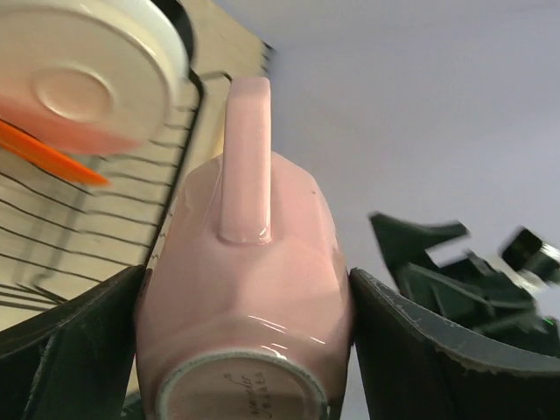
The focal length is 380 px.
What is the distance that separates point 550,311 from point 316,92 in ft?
2.160

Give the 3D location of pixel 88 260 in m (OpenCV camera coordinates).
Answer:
(-0.272, 0.071, 0.523)

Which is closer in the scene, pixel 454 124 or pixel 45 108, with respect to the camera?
pixel 45 108

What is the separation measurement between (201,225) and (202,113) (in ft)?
1.327

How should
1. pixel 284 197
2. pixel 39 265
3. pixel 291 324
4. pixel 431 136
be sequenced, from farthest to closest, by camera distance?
pixel 431 136
pixel 39 265
pixel 284 197
pixel 291 324

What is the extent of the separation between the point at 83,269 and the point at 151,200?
15.8 centimetres

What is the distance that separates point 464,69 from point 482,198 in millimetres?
265

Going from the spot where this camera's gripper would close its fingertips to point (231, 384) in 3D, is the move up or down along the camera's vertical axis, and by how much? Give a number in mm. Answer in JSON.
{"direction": "down", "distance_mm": 20}

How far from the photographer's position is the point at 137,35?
13.35 inches

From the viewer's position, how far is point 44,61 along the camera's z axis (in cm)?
34.0

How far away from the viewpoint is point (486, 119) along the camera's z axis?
0.756 meters

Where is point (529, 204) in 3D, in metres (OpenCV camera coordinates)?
(0.468, -0.011, 0.718)

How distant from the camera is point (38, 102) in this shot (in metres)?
0.377

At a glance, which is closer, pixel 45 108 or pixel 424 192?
pixel 45 108

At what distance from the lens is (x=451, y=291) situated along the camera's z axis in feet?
1.129

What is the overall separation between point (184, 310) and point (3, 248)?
43.3 centimetres

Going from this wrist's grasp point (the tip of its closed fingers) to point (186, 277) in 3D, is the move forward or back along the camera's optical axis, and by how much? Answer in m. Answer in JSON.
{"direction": "back", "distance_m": 0.045}

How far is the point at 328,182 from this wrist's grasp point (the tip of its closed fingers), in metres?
0.763

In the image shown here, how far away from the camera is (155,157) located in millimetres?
623

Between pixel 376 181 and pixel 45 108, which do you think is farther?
pixel 376 181

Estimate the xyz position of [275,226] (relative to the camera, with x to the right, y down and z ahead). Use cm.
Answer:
(-0.2, 0.5, 11.2)

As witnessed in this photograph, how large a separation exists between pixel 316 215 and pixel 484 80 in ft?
2.590

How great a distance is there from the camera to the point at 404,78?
82.9 centimetres

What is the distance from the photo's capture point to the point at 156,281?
0.108 metres

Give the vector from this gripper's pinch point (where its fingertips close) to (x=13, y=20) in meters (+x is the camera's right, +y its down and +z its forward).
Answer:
(-0.209, -0.183, 0.156)

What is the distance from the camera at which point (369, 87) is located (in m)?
0.862

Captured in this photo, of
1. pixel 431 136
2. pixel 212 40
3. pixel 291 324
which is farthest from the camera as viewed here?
pixel 431 136
